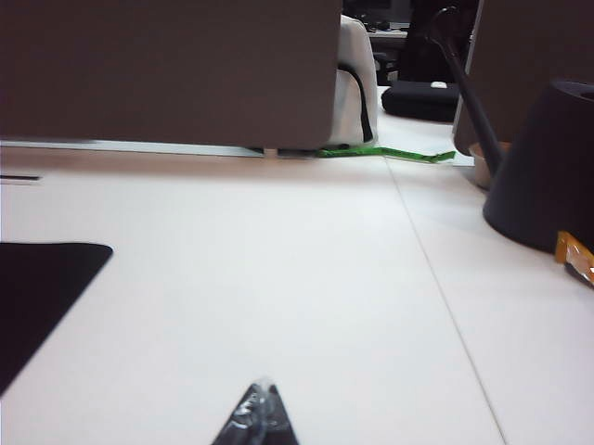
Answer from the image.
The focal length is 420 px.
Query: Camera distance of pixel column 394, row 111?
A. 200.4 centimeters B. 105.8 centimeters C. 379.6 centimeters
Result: B. 105.8 centimeters
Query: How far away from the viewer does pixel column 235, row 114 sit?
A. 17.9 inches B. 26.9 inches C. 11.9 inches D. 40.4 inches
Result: B. 26.9 inches
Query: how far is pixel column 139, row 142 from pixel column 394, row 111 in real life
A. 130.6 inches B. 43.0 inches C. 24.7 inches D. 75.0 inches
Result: C. 24.7 inches
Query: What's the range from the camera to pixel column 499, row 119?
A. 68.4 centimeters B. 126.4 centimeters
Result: A. 68.4 centimeters
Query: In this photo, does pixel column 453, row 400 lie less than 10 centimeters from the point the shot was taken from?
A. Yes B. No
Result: B. No
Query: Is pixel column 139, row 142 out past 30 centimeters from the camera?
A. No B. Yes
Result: B. Yes
